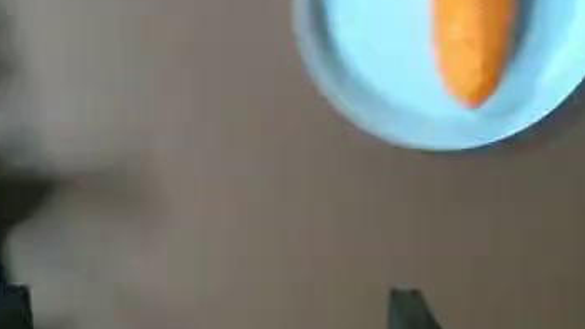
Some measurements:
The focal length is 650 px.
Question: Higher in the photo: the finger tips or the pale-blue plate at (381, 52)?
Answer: The pale-blue plate at (381, 52).

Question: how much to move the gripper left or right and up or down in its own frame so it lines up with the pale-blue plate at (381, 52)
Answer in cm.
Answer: Right: 8.8cm, then up: 3.8cm.

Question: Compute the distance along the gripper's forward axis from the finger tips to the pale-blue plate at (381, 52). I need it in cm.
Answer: 24.5cm.

